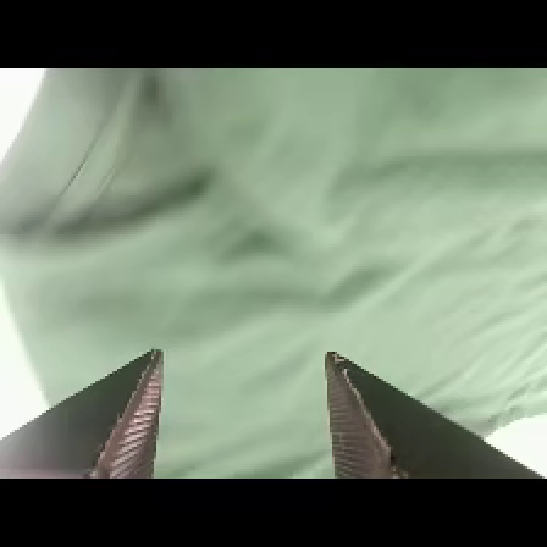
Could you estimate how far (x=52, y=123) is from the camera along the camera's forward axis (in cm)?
17.6

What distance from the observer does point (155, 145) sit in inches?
7.65

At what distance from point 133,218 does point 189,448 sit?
0.147m

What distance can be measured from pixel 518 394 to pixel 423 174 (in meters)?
0.254

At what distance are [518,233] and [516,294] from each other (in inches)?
2.05

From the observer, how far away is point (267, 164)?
21.8 centimetres

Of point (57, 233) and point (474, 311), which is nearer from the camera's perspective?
point (57, 233)

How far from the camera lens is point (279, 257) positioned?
0.251 metres

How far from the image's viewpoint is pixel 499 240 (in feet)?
1.019

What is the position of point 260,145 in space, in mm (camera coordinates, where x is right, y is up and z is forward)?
(2, 50, 212)

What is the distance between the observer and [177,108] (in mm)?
189

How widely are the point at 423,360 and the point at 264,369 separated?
0.112 metres

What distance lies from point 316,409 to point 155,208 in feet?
0.570

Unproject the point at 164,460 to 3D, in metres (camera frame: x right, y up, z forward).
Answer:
(-0.047, -0.092, 0.303)

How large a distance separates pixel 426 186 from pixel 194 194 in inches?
4.35

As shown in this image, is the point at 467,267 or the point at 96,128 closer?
the point at 96,128

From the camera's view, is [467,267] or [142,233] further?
[467,267]

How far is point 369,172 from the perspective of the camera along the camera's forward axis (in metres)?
0.242

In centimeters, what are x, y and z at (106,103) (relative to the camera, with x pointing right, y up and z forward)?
(-4.5, 5.5, 17.9)

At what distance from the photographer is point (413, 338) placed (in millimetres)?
333

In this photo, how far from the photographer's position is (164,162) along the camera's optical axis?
200 millimetres
